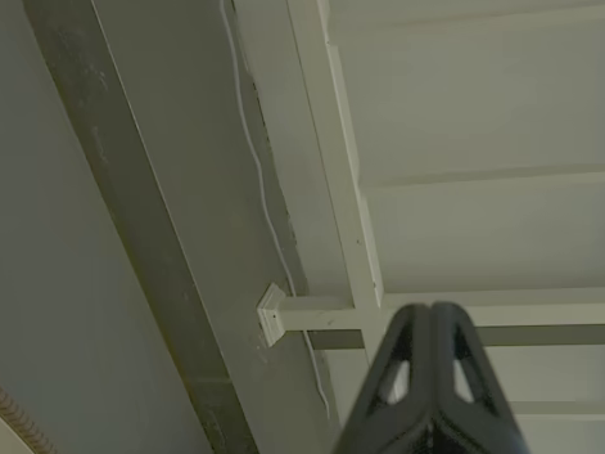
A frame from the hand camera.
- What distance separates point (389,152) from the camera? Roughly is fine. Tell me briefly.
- That's 107 cm.
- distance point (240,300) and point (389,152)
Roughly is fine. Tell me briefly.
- Somewhere around 36 cm.
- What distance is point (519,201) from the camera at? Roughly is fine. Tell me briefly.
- Depth: 102 cm.
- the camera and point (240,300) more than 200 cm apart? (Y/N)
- N
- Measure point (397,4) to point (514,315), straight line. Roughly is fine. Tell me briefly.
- approx 49 cm
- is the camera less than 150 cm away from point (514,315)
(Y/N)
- Y
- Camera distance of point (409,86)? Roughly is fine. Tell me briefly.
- I'd estimate 101 cm.
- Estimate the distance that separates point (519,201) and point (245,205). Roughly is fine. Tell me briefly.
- Straight line: 45 cm.
